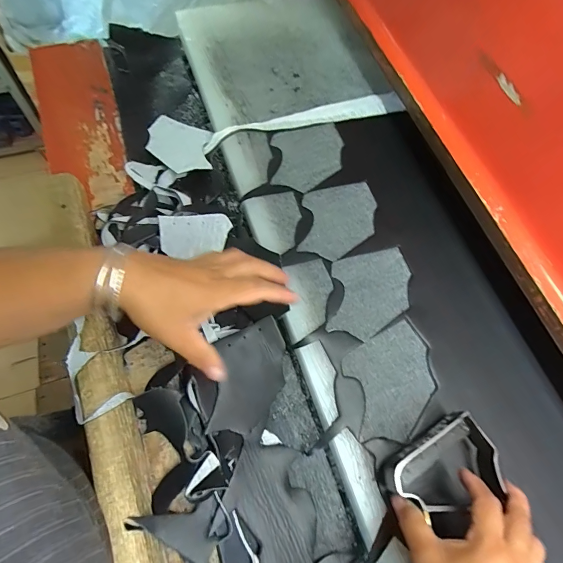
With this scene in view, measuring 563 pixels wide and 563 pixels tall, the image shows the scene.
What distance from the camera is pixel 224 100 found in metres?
0.561

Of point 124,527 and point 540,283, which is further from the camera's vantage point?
point 540,283

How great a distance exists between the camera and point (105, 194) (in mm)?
502

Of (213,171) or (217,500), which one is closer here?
(217,500)

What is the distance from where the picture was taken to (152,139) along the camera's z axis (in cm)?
55.0

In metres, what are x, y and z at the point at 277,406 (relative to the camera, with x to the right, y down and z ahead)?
(-0.005, 0.147, 0.432)

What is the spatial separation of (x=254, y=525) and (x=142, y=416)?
0.161 metres

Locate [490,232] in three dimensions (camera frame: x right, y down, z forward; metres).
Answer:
(0.254, -0.060, 0.449)

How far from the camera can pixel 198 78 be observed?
1.958 feet

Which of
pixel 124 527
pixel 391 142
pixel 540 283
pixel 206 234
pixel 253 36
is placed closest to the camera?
pixel 124 527

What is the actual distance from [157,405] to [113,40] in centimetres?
53.7

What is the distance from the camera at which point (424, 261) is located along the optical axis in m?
0.487

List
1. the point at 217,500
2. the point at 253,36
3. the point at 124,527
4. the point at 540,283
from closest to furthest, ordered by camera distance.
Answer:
1. the point at 124,527
2. the point at 217,500
3. the point at 540,283
4. the point at 253,36

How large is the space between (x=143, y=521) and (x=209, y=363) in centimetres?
16.3

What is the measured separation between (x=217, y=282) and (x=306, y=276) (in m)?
0.171

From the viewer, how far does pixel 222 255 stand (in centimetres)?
35.1

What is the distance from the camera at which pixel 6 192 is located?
1513 mm

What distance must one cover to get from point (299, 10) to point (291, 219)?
42.0 centimetres

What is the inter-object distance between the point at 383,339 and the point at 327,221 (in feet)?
0.565

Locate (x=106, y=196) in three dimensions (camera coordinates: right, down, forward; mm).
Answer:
(-237, -115, 501)

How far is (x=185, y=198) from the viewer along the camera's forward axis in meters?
0.497

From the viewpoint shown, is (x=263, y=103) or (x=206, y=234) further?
(x=263, y=103)

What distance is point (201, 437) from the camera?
398 millimetres
